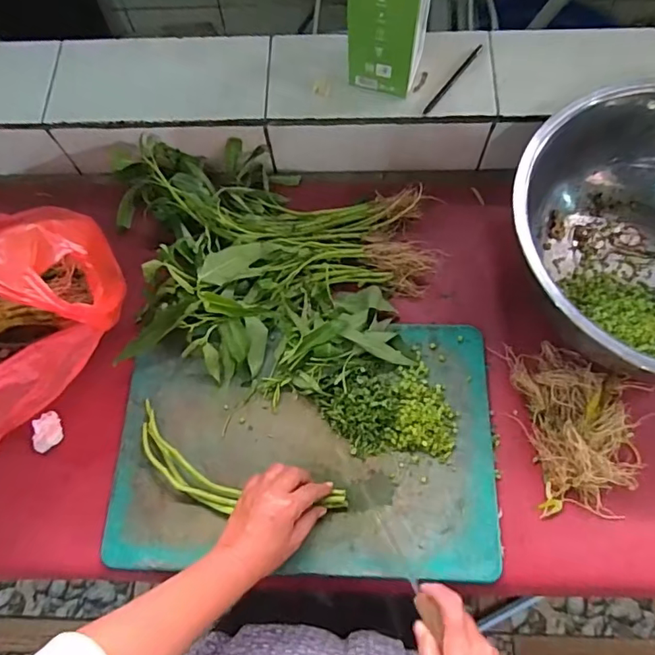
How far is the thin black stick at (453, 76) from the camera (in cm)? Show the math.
Opposite edges: (482, 44), (423, 114)
Real size ≈ 12.1 cm
Apparent size = √((482 - 423)² + (114 - 44)²) = 92 px
Focal length ≈ 510 px
Depth = focal length · real size / apparent size = 510 · 12.1 / 92 = 67.1 cm
